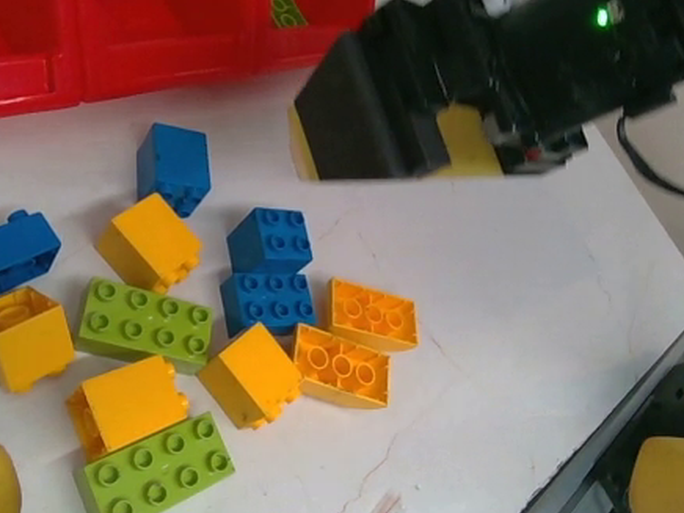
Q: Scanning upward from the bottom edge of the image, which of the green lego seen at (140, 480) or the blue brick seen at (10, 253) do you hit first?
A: the green lego
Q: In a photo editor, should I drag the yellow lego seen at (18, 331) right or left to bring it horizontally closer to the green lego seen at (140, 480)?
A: right
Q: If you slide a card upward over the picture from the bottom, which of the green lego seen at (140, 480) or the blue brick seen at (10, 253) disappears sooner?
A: the green lego
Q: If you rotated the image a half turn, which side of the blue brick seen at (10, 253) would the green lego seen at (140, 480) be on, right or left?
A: left
